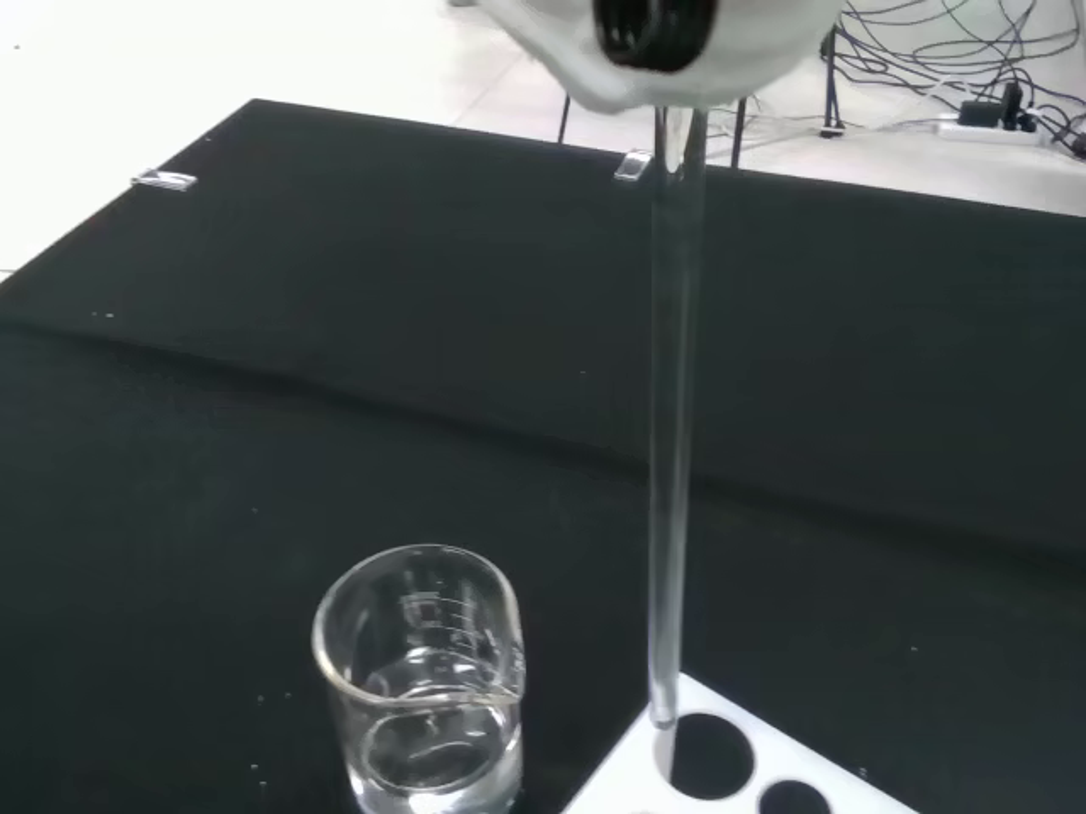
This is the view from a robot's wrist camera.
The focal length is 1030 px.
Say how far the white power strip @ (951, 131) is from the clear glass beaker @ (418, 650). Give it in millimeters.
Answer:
2546 mm.
